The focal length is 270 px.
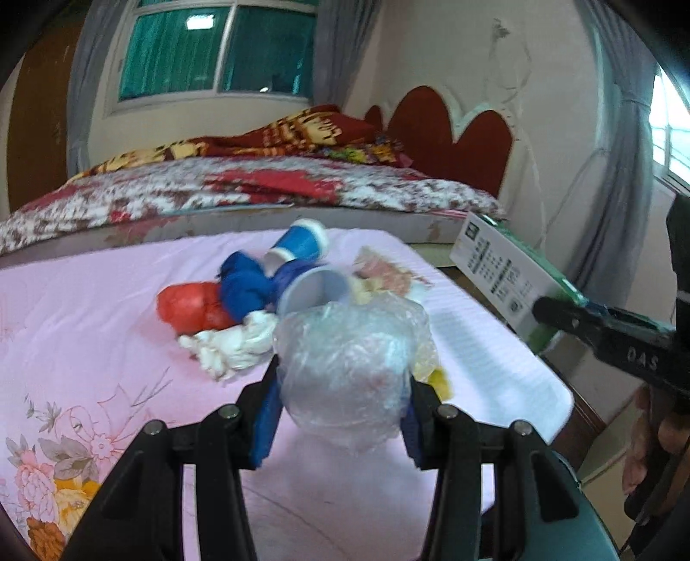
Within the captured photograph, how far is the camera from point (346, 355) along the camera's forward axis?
3.56 inches

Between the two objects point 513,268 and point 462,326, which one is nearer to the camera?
point 513,268

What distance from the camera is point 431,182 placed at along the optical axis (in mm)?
813

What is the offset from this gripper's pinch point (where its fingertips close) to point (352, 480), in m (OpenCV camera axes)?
(0.011, 0.099, 0.025)

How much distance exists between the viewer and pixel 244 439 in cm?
6.8

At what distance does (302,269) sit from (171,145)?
4.206 ft

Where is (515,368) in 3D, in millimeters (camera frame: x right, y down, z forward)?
(220, 92, 263)

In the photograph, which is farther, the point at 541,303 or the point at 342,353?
the point at 541,303

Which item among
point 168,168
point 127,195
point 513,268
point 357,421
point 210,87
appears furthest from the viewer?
point 210,87

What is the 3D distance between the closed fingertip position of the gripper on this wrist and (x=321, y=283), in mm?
148

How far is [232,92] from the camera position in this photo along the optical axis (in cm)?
138.9

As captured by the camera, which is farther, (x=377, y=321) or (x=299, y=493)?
(x=299, y=493)

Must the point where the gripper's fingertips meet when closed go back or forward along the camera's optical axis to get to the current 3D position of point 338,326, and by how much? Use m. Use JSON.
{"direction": "back", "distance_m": 0.030}

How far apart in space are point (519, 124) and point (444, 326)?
1.07 meters

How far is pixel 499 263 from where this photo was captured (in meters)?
0.18

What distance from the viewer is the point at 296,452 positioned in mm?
170

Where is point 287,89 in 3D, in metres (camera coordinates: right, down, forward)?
(-0.383, -1.578, 1.566)

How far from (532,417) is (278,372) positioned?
274 mm

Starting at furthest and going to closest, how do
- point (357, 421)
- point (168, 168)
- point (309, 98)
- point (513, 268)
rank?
point (309, 98), point (168, 168), point (513, 268), point (357, 421)

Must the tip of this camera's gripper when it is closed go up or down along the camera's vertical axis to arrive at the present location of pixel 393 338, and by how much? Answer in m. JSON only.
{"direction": "up", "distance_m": 0.018}

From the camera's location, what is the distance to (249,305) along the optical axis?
0.22m

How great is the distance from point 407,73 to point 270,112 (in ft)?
3.38

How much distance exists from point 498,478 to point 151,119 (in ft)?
7.06

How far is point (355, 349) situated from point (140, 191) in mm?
584

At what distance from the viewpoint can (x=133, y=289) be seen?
11.52 inches

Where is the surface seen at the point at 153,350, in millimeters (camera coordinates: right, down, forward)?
(-190, 59, 220)

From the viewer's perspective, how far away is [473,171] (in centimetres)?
102.5
